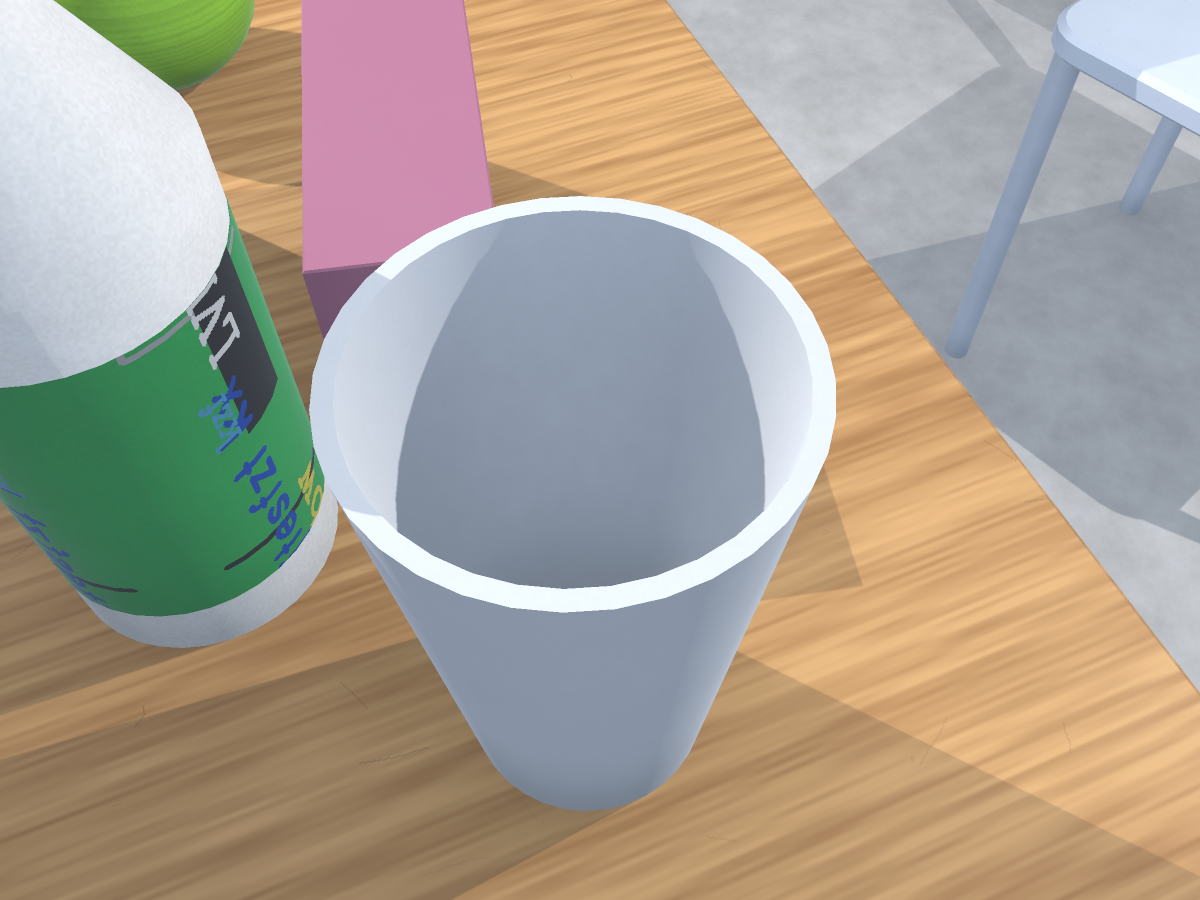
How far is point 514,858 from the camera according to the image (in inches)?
8.44

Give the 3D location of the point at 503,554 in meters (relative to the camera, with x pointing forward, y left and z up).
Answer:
(0.219, 0.019, -0.020)

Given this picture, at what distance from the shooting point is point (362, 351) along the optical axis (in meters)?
0.16

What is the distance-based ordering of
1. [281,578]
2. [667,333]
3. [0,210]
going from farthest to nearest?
1. [281,578]
2. [667,333]
3. [0,210]

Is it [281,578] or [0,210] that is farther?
[281,578]

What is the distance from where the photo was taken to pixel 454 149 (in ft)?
0.80

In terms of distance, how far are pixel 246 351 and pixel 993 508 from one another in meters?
0.17

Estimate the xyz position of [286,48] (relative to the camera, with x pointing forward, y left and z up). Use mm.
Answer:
(360, 100, 128)

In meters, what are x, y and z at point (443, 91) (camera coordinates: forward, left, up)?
(0.257, 0.036, 0.082)

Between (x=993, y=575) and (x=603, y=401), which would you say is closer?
(x=603, y=401)

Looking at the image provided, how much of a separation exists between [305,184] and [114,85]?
7.9cm

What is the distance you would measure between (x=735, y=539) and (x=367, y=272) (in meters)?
0.12

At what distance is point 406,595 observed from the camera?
0.14m

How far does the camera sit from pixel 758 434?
0.17 m

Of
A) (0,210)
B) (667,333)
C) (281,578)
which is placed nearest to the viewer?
(0,210)

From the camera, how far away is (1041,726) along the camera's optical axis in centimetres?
22.8

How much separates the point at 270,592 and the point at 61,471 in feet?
0.20

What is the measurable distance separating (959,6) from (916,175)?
1.391 ft

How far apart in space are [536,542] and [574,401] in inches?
1.55

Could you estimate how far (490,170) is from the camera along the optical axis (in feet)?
1.07

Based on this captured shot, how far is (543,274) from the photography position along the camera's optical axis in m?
0.17

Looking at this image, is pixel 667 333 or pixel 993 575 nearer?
pixel 667 333

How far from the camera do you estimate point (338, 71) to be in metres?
0.26
